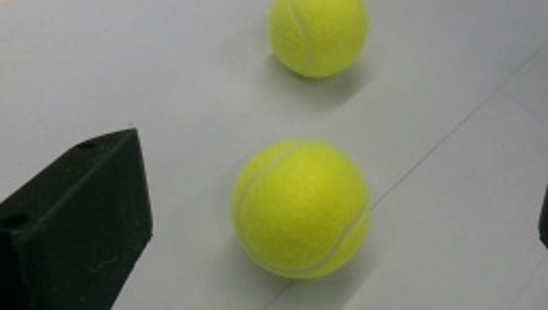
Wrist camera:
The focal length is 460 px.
<question>Compute the depth of point (340, 240) in camera coordinates. Answer in meters. A rough figure will do.</question>
<answer>0.20 m.</answer>
<question>Is point (394, 52) nearer to the point the photo was taken from than point (207, 306)? Return a boolean.</question>
<answer>False</answer>
<question>Distance to point (296, 26) exceeds distance to point (24, 289) by how much in meters? A rough figure will do.</question>
<answer>0.22 m.</answer>
<question>I want to know how far point (179, 283) is from the camera. Answer in meters. A rough figure will do.</question>
<answer>0.23 m.</answer>
<question>Distance of point (485, 113) from the lens in meters? A rough figure will do.</question>
<answer>0.32 m.</answer>
